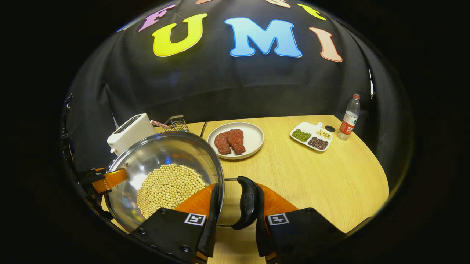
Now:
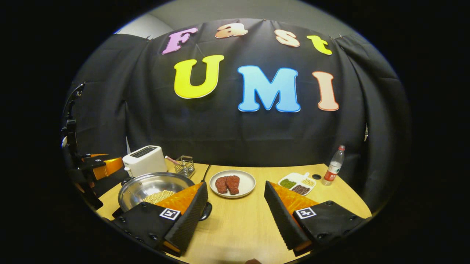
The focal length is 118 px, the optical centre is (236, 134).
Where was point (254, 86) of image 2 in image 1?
[246, 33]
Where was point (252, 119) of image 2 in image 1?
[248, 64]
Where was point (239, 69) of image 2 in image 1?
[226, 21]
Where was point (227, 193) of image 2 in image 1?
[231, 153]
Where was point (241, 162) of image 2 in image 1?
[242, 113]
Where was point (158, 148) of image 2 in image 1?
[143, 115]
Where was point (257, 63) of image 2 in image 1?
[246, 15]
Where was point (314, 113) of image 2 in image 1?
[317, 61]
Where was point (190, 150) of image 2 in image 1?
[180, 109]
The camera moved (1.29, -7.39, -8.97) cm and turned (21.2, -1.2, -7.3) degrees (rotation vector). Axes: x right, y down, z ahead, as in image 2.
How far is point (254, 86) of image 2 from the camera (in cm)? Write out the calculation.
In image 1: (246, 33)
Lens distortion: too large to triangulate
Depth ≈ 60.2 cm
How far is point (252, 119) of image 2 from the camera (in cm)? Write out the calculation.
In image 1: (248, 64)
Lens distortion: too large to triangulate
Depth ≈ 64.6 cm
